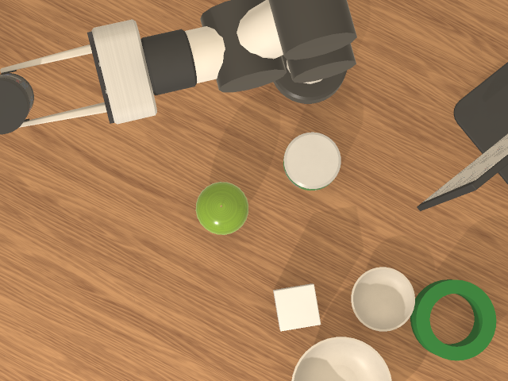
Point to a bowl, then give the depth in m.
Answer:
(382, 299), 1.303 m

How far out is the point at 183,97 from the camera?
1.336 m

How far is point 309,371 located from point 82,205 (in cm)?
42.1

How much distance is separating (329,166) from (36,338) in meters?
0.506

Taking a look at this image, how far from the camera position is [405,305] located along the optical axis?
4.248 ft

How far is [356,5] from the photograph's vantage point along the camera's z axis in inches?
53.13

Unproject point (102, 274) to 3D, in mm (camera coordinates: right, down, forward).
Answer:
(-227, 126, 1311)

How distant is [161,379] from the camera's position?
1296 mm

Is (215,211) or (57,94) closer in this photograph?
(215,211)

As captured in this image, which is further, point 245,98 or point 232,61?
point 245,98

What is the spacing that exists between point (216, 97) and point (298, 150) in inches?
6.14

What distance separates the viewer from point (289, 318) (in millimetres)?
1246

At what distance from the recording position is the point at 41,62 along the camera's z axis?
1065 mm

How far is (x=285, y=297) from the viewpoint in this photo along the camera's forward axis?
1.249 m

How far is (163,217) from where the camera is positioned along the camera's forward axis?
1319 millimetres

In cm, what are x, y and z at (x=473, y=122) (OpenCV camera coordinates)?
(33.3, -10.3, 132.2)

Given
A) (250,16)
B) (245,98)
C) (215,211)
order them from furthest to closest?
(245,98) → (215,211) → (250,16)

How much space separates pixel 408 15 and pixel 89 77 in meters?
0.501
